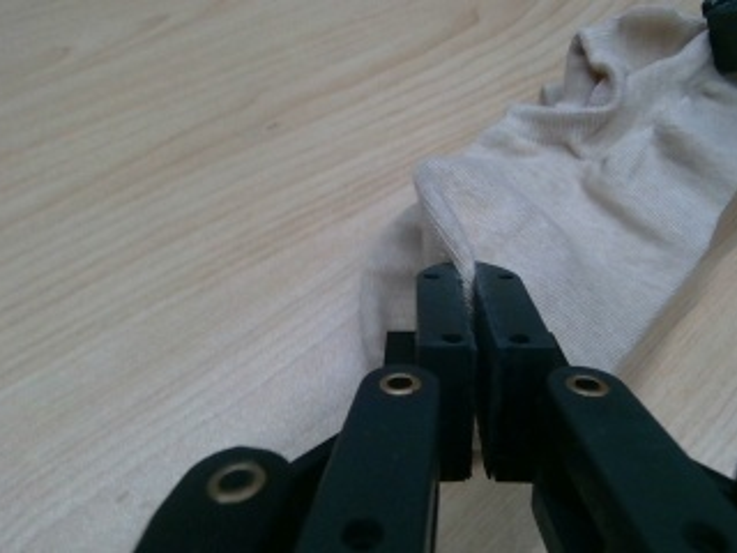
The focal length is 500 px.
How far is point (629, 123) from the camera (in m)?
0.168
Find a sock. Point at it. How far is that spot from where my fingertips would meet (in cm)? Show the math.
Where the fingertips would meet: at (457, 310), depth ≈ 11.4 cm
Sock: at (581, 197), depth ≈ 16.1 cm
Forward = object depth − fingertip depth = 16.1 − 11.4 = 4.7 cm
Right of the fingertips ≈ 4.4 cm
Down from the fingertips ≈ -3.3 cm
Distance = √(forward² + right² + down²) = √(4.7² + 4.4² + (-3.3)²) = 7.2 cm
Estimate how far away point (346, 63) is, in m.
0.237
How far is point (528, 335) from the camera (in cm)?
8.0
